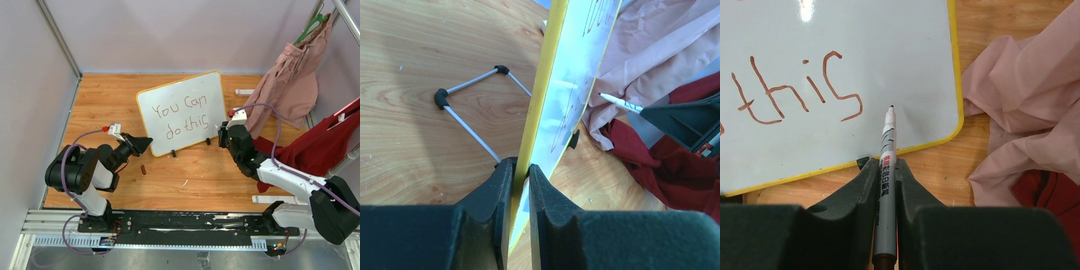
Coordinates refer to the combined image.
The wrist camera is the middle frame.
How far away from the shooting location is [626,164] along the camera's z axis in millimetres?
559

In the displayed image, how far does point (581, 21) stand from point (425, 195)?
0.173 m

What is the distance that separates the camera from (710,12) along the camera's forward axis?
0.399 meters

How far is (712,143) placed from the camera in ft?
1.032

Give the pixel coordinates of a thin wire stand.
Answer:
(441, 99)

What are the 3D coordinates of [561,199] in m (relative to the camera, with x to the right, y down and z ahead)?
(0.008, 0.023, 0.089)

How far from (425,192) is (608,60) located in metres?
0.464

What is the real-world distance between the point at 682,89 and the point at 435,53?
65.5 centimetres

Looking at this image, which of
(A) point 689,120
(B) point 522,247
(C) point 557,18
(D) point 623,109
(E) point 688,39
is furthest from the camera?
(D) point 623,109

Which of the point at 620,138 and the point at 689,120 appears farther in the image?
the point at 620,138

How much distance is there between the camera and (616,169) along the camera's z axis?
515 mm

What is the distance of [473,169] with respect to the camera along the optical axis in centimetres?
24.3

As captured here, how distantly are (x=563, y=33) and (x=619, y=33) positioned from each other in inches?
21.26

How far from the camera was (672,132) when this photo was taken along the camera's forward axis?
34.1 cm

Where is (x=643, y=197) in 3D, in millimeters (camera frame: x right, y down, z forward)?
(227, 137, 551)

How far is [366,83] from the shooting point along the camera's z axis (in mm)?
200

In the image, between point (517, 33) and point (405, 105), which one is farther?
point (517, 33)

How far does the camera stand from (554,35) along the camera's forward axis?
0.101 meters
